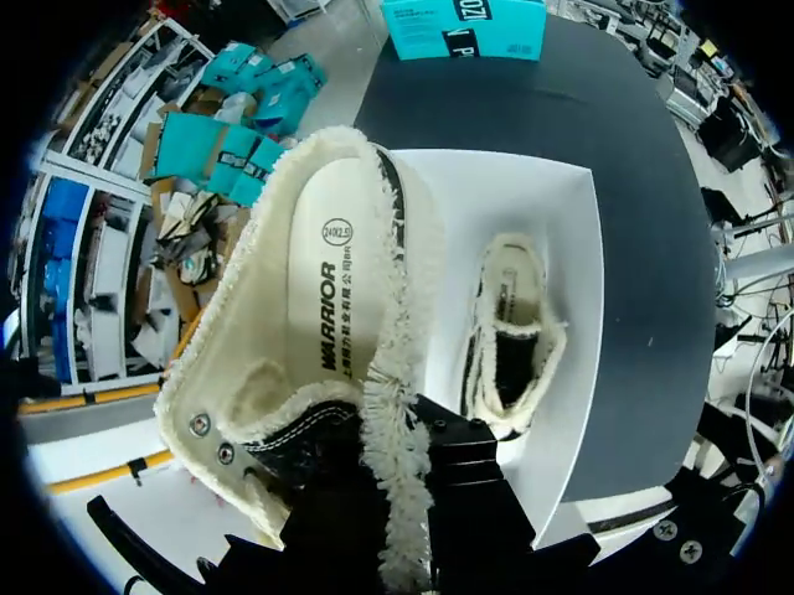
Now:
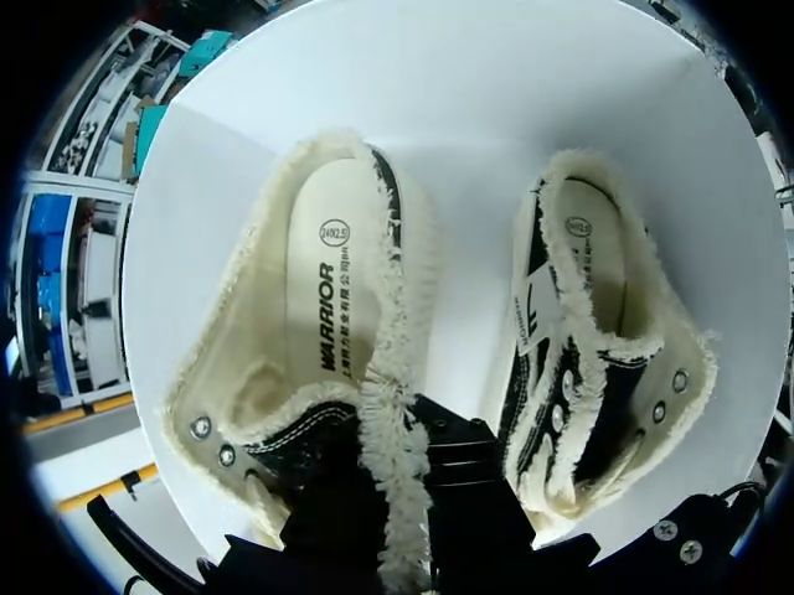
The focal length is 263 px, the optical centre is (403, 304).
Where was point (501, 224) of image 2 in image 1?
[468, 271]
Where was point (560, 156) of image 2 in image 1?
[499, 237]
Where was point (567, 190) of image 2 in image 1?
[504, 253]
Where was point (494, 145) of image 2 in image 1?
[469, 222]
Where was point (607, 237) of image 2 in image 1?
[526, 279]
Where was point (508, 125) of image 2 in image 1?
[478, 210]
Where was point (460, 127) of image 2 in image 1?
[450, 210]
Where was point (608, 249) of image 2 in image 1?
[526, 285]
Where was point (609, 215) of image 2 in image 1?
[529, 266]
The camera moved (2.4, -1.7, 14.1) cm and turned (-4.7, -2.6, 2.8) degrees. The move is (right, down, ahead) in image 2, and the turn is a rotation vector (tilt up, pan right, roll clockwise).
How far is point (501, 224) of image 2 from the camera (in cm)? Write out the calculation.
Same point in image 1: (468, 271)
Lens distortion: too large to triangulate
Depth ~ 16.0 cm
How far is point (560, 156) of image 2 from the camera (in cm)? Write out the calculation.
Same point in image 1: (499, 237)
Lens distortion: too large to triangulate
Depth ~ 10.8 cm
